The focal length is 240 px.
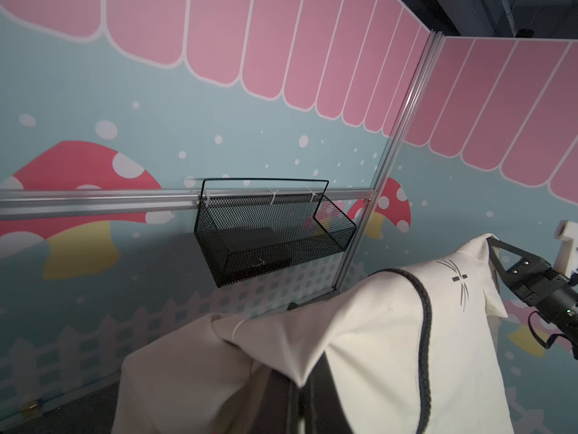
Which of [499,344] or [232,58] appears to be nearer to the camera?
[232,58]

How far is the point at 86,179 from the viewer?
39.7 centimetres

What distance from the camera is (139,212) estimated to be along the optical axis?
47.0 cm

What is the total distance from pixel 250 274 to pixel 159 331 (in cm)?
33.4

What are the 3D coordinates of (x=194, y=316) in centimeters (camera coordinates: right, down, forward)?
(-25.5, 25.2, 68.0)

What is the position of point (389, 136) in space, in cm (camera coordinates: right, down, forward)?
(36.4, -27.3, 85.2)

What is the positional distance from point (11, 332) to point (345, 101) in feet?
2.70

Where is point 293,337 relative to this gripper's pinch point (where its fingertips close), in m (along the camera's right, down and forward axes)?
(-0.003, -0.014, -0.021)

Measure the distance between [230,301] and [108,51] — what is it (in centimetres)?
61.1

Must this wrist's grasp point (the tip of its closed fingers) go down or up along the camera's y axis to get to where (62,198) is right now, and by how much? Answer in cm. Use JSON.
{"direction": "up", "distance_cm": 7.3}

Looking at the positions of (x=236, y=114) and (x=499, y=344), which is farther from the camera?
(x=499, y=344)

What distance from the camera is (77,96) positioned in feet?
1.14

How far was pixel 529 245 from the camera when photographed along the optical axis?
1.974ft

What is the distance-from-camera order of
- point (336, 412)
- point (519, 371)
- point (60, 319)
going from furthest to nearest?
1. point (519, 371)
2. point (60, 319)
3. point (336, 412)

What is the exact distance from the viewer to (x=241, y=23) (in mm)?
427

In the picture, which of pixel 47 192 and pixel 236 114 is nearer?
pixel 47 192

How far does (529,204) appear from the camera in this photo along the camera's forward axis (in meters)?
0.60

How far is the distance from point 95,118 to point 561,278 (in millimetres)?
749

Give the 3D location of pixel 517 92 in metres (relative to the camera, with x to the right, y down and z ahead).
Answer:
(0.595, -0.303, 0.597)

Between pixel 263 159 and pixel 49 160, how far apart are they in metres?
0.36

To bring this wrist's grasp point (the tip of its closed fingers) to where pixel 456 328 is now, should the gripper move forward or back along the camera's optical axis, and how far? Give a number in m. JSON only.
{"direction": "forward", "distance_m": 0.070}

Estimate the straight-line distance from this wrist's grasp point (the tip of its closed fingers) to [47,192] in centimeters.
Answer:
44.1

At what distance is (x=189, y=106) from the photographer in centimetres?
43.8

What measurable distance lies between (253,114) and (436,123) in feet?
1.98

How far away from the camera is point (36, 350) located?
1.548 ft

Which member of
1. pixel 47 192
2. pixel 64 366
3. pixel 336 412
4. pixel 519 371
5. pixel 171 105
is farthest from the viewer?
pixel 519 371

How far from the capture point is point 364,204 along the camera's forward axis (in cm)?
94.6
